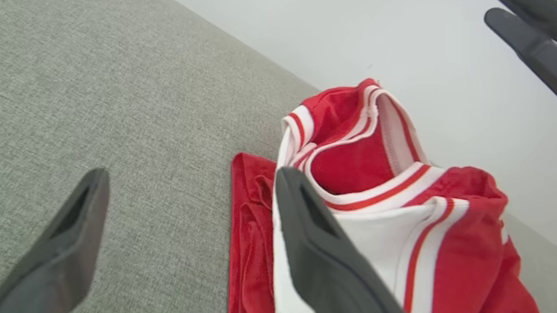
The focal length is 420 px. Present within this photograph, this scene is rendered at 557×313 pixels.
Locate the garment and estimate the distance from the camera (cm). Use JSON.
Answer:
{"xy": [453, 255], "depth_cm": 21.5}

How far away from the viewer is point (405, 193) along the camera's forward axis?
0.215 meters

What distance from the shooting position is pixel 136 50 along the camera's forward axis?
279 millimetres

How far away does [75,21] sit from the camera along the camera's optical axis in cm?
25.8

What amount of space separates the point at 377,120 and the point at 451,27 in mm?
357

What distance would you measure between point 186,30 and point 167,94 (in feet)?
0.422

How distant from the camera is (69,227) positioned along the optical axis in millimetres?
79

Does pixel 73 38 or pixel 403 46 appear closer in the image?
pixel 73 38

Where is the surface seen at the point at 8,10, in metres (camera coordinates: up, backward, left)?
(0.089, -0.222, 0.161)

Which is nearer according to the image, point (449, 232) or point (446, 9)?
point (449, 232)

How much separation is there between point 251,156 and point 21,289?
0.198m

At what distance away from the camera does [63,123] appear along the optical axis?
19.2cm

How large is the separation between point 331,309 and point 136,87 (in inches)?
8.19

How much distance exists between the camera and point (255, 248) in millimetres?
206

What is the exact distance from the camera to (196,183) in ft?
0.733

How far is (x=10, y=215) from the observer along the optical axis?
0.148 m

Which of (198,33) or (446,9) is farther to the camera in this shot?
(446,9)

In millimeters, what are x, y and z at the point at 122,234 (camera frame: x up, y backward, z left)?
(-35, -175, 69)
